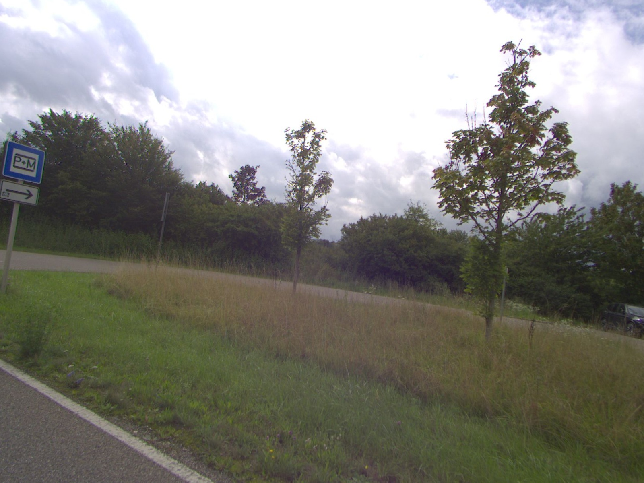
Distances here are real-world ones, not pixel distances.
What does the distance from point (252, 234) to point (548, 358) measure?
19766 millimetres

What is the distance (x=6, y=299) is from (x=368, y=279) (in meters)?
19.8

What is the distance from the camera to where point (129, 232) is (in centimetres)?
2498

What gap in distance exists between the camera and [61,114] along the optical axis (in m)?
25.6

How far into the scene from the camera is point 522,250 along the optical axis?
93.6 feet

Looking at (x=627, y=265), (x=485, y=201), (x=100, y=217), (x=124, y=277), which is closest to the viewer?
(x=485, y=201)

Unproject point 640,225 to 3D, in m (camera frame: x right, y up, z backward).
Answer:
(21.43, 1.04, -26.90)

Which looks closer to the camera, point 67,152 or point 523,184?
point 523,184

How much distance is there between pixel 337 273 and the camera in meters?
26.6

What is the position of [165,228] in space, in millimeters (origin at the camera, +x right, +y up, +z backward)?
(-10207, 827, -25825)

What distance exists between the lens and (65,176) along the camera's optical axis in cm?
2330

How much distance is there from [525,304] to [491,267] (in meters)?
17.8

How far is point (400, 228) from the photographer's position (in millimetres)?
27621

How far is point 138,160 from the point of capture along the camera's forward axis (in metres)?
23.6

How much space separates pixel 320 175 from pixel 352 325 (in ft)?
19.9

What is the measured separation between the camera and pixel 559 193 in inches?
302

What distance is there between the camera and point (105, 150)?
23926mm

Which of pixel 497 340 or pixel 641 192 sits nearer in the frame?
pixel 497 340

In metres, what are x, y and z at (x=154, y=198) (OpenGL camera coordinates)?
(-10.21, 2.52, -24.22)

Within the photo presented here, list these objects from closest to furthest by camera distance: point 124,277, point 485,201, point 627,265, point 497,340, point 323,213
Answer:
point 497,340 → point 485,201 → point 124,277 → point 323,213 → point 627,265

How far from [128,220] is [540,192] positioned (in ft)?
78.3

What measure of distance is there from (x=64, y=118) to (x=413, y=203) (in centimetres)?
2326

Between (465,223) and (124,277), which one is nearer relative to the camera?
(465,223)
